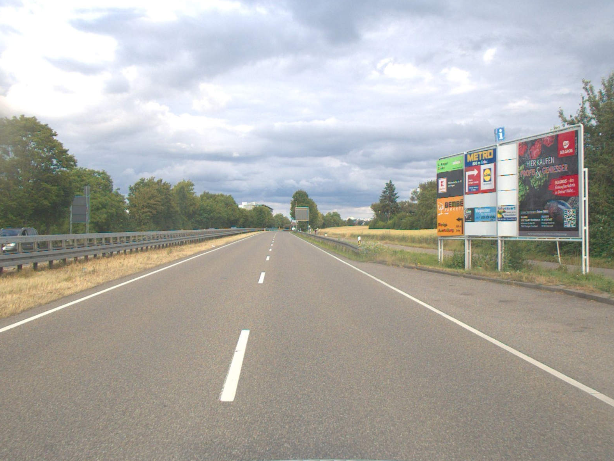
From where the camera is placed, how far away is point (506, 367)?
283 inches

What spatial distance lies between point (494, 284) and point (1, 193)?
4482 centimetres

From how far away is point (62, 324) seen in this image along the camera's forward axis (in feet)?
32.6

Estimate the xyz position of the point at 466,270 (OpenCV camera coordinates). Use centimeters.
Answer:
(500, 121, 1984)

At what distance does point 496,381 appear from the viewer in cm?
647

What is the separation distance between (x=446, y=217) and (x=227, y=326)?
15.0 m

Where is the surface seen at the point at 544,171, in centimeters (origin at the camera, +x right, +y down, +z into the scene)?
(679, -161, 1801)

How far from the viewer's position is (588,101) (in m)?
28.8

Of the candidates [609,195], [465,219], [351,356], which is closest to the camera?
[351,356]

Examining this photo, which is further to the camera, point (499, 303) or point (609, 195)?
point (609, 195)

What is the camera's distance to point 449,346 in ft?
27.8

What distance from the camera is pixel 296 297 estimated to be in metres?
14.1

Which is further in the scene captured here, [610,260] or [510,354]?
[610,260]

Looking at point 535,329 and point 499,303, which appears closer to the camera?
point 535,329

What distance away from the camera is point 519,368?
712 cm

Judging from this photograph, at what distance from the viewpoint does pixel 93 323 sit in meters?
10.0

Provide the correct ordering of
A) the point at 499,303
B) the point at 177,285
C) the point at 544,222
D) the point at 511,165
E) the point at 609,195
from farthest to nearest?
the point at 609,195, the point at 511,165, the point at 544,222, the point at 177,285, the point at 499,303

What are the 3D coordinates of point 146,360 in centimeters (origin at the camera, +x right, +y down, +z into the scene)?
(-187, 144, 736)

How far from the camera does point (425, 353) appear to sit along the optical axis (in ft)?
26.1

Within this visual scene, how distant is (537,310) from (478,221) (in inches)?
374

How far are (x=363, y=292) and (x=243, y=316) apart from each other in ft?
16.3

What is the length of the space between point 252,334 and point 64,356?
110 inches

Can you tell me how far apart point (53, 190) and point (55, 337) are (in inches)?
1815
